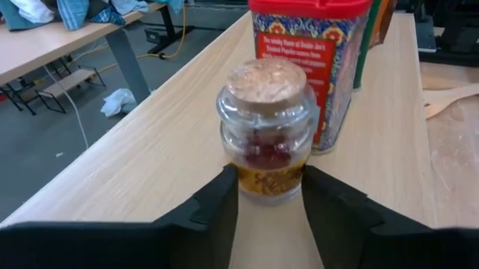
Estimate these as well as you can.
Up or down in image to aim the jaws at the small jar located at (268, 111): Up.
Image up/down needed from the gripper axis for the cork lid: Up.
